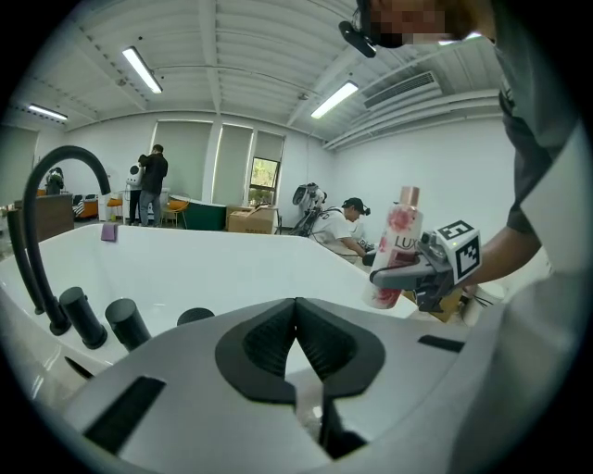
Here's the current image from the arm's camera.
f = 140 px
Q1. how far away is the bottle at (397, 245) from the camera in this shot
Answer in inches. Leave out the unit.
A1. 7.6

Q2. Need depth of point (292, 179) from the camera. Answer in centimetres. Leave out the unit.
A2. 345.5

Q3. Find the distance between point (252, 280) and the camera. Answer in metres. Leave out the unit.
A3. 0.691

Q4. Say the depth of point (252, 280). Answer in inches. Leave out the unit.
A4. 27.2

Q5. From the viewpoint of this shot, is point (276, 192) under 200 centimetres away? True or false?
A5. false

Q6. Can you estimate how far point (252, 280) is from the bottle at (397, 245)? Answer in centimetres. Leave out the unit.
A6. 66.7

